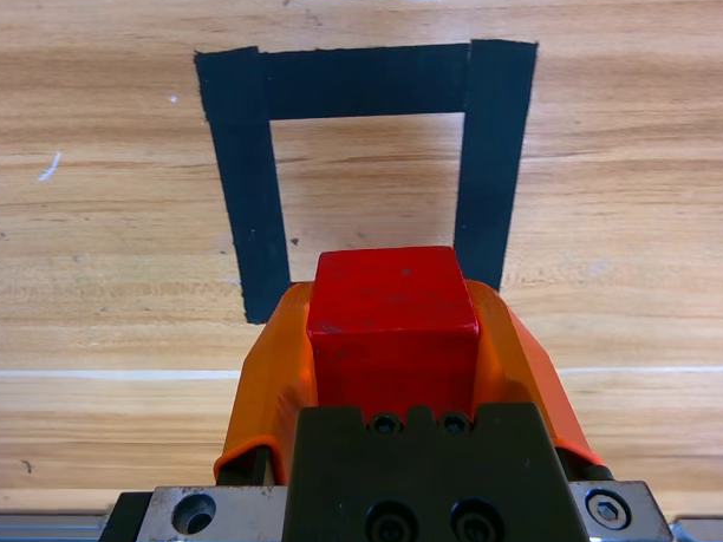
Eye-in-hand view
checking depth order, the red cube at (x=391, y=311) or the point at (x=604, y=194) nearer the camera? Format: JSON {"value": "red cube at (x=391, y=311)"}
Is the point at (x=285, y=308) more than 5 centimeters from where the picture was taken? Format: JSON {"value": true}
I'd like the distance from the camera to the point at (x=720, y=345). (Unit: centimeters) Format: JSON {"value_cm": 19.5}
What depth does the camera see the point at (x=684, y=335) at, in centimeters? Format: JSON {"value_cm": 19.3}
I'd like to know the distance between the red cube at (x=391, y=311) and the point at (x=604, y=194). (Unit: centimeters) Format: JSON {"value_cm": 9.7}
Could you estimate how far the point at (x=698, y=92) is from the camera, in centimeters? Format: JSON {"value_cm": 14.2}
